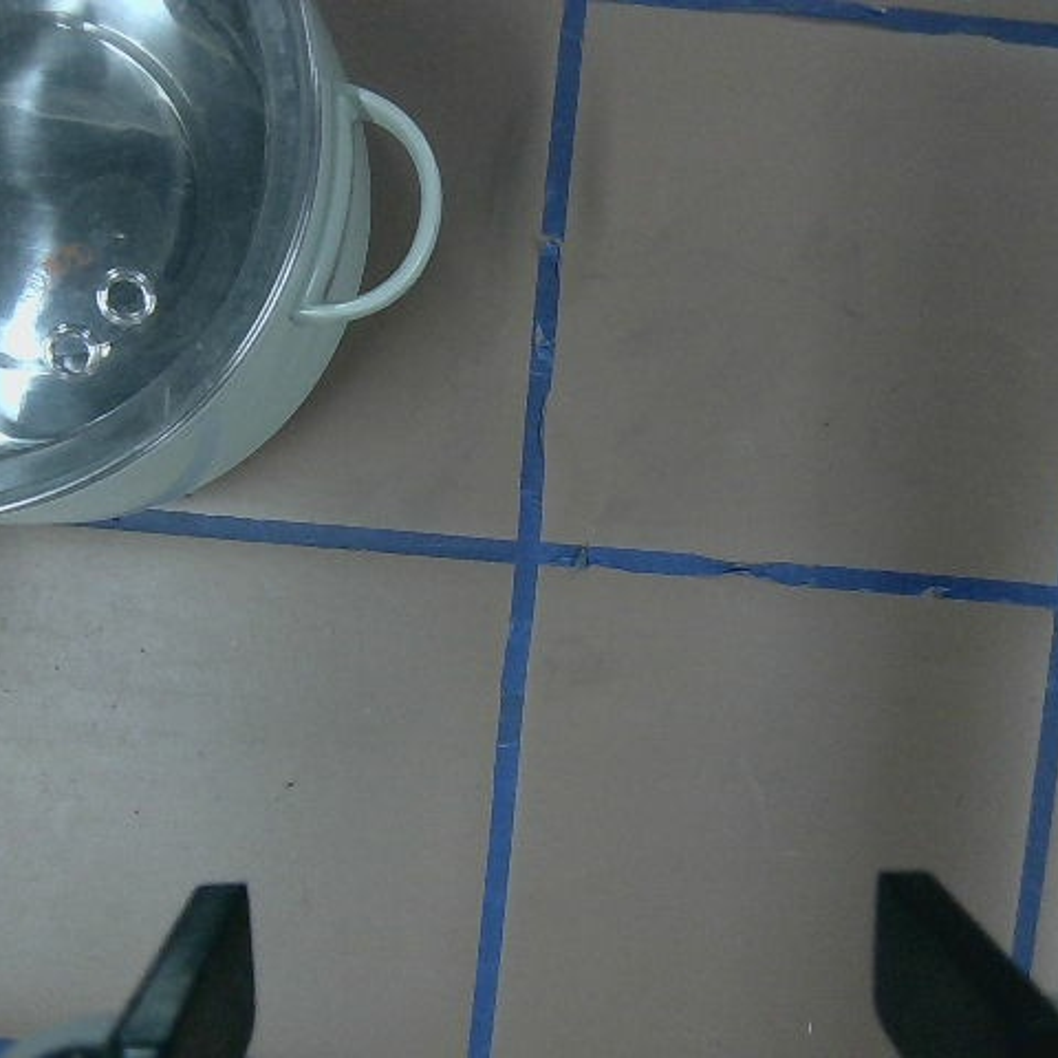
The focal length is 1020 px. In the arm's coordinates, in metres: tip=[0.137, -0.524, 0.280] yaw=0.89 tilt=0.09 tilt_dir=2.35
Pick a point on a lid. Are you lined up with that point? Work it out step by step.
Lid: pixel (42, 199)
Spot straight below the gripper: (505, 664)
Gap right in the image ≈ -0.153 m
Gap up in the image ≈ 0.171 m
Image right, in the arm's axes = (cos(yaw), sin(yaw)) = (cos(0.89), sin(0.89)) = (0.629, 0.777)
Image up, in the arm's axes = (-sin(yaw), cos(yaw)) = (-0.777, 0.629)
Move = gap right × image right + gap up × image up = -0.153 × (0.629, 0.777) + 0.171 × (-0.777, 0.629) = (-0.229, -0.011) m
Target = tip + move = (0.137, -0.524) + (-0.229, -0.011) = (-0.092, -0.535) m
Length of the move = √((-0.229)² + (-0.011)²) = 0.229 m
Lined up (within 0.02 m)? 0.229 ≥ 0.02, so no
